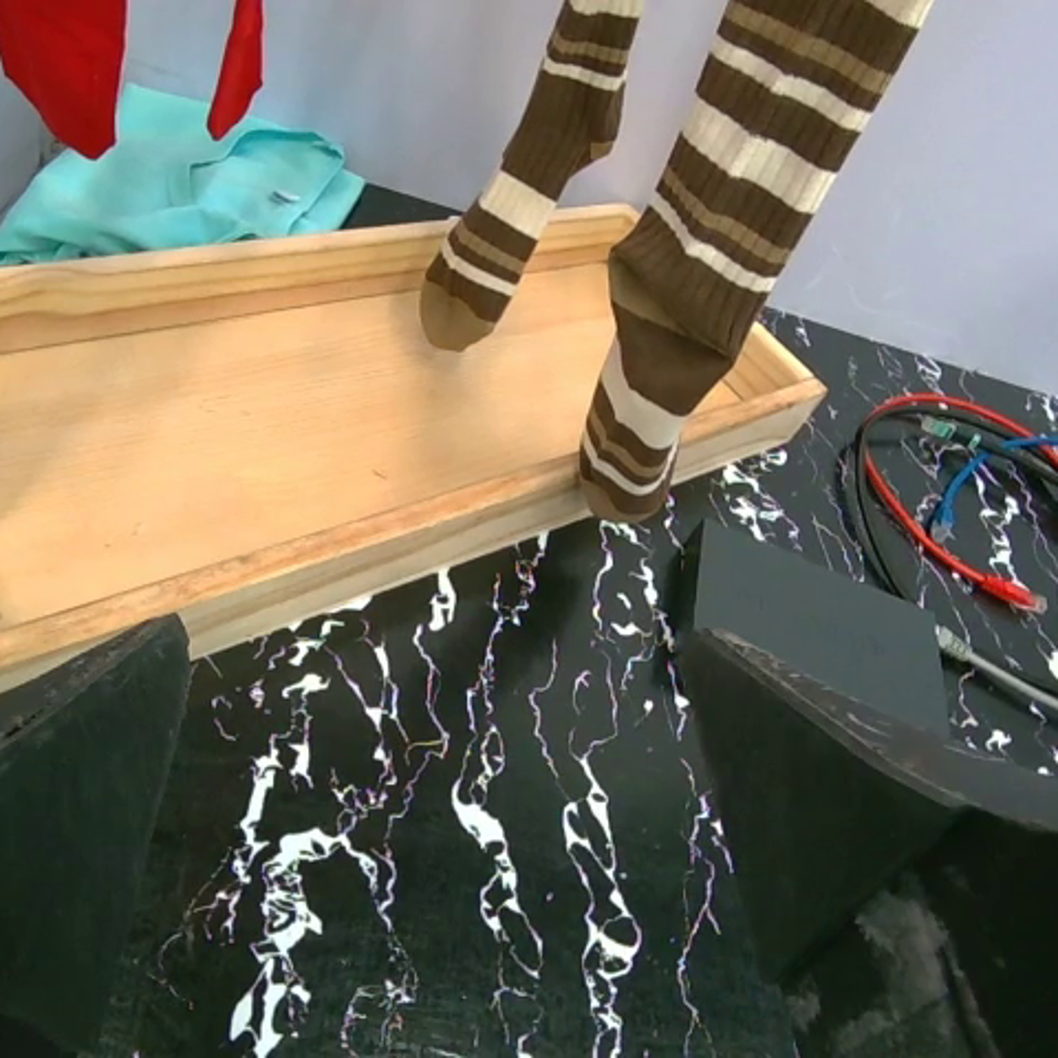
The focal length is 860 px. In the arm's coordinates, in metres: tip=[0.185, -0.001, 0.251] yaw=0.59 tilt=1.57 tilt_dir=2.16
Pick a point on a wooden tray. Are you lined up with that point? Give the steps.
Wooden tray: at (221, 435)
Going straight down, the gripper lands at: (278, 983)
Offset right in the image ≈ -0.072 m
Offset up in the image ≈ 0.277 m
Image right, in the arm's axes = (cos(yaw), sin(yaw)) = (cos(0.59), sin(0.59)) = (0.831, 0.556)
Image up, in the arm's axes = (-sin(yaw), cos(yaw)) = (-0.556, 0.831)
Move = offset right · image right + offset up · image up = -0.072 · (0.831, 0.556) + 0.277 · (-0.556, 0.831) = (-0.214, 0.190) m
Goal = tip + move = (0.185, -0.001) + (-0.214, 0.190) = (-0.029, 0.189) m
Length of the move = √((-0.214)² + 0.190²) = 0.286 m
Lined up (within 0.02 m)? 0.286 ≥ 0.02, so no
